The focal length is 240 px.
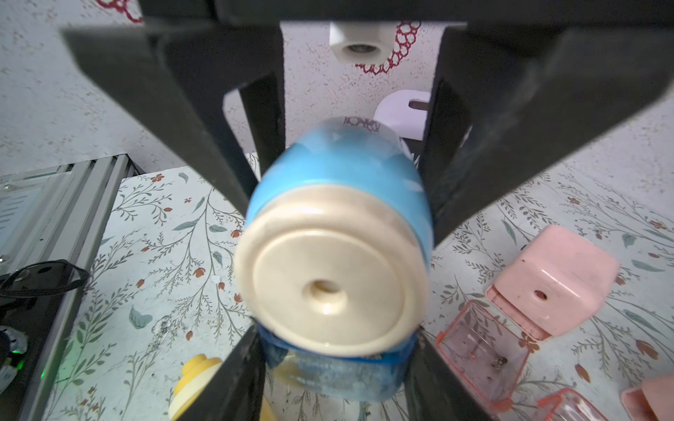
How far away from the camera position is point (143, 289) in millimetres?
239

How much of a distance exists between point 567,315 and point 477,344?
7.1 cm

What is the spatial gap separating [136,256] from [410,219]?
12.71 inches

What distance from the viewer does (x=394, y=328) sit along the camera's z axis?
58 mm

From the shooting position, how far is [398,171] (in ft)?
0.215

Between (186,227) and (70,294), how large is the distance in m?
0.114

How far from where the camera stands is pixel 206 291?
239 mm

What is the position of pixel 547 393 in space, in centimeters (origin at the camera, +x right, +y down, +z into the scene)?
(17.2, 14.1, 18.9)

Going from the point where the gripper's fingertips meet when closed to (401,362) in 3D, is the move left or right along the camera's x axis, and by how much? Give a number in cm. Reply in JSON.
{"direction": "right", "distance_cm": 2.2}

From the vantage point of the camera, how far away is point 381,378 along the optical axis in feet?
0.254

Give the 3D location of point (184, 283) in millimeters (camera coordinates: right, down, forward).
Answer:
(-156, 74, 245)

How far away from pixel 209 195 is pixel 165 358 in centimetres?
19.6

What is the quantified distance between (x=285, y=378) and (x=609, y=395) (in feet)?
0.902

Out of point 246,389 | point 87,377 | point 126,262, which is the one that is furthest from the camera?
point 126,262

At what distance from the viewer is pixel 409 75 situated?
54.0 centimetres

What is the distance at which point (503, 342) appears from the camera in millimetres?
214

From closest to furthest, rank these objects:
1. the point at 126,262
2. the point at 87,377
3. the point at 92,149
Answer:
the point at 87,377
the point at 126,262
the point at 92,149

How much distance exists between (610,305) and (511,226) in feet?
0.366

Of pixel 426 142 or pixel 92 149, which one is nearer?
pixel 426 142

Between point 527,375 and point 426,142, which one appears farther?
point 527,375

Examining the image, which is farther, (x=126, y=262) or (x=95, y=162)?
(x=95, y=162)

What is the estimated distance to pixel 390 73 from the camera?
0.517 metres

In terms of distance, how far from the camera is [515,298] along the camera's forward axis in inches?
7.88

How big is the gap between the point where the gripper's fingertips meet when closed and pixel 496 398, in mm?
181

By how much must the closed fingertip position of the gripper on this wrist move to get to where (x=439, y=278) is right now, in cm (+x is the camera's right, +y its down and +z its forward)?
(11.5, 2.2, 16.2)

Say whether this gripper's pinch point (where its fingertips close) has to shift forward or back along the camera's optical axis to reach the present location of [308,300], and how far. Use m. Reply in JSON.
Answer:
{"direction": "back", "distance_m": 0.036}

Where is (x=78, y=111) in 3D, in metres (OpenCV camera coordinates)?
(-0.378, -0.131, 0.348)
